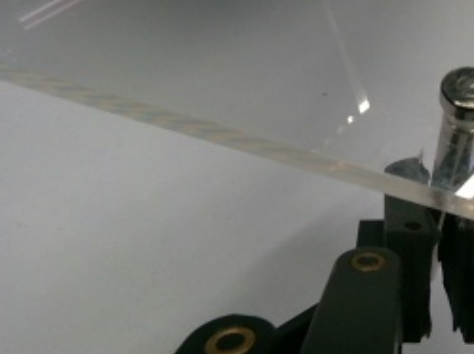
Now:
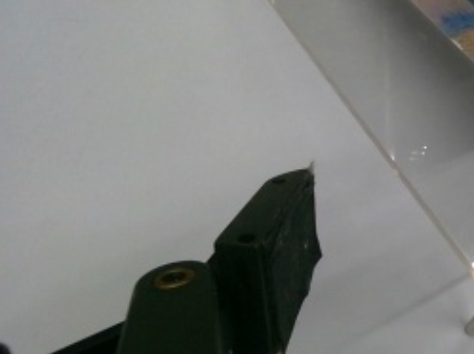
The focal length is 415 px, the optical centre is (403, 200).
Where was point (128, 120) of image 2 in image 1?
out of view
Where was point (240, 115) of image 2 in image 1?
out of view
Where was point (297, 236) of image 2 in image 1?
on the gripper
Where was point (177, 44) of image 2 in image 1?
out of view
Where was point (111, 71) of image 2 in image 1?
out of view
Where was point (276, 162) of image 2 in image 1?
out of view
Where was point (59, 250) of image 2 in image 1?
out of view
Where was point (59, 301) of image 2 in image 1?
out of view
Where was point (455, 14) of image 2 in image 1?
out of view
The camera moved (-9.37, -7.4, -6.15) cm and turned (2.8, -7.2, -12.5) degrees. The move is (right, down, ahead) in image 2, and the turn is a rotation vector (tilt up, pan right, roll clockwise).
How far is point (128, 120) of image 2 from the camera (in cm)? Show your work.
Same point in image 1: out of view, so can't triangulate
Depth ~ 19.6 cm
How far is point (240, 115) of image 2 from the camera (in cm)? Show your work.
Same point in image 1: out of view, so can't triangulate
Depth ~ 21.2 cm
